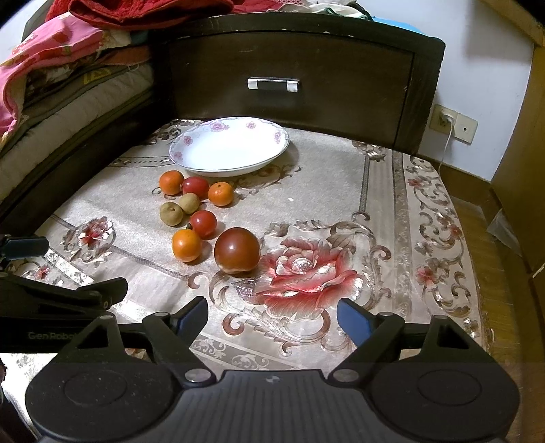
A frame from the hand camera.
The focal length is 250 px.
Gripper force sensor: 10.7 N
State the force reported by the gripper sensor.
The gripper force sensor reads 10.7 N.
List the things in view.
Tomatoes, white bowl, floral table cover, black gripper, folded fabrics, wall socket
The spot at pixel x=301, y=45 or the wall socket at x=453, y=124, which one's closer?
the spot at pixel x=301, y=45
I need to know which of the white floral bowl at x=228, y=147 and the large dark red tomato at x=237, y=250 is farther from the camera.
the white floral bowl
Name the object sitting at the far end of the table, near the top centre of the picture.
It is a white oval bowl.
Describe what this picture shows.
A black gripper is held over a table with a floral cover, on which there are several tomatoes and a white bowl, with folded fabrics and a wall socket in the background.
